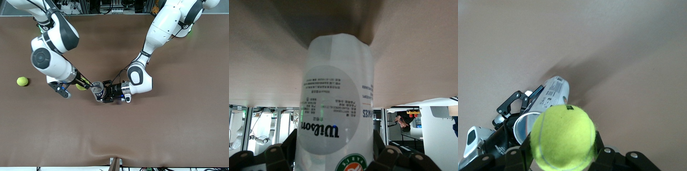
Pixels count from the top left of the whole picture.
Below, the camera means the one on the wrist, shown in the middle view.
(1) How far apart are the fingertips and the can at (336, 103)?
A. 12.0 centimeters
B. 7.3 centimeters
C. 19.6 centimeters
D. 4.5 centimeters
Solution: B. 7.3 centimeters
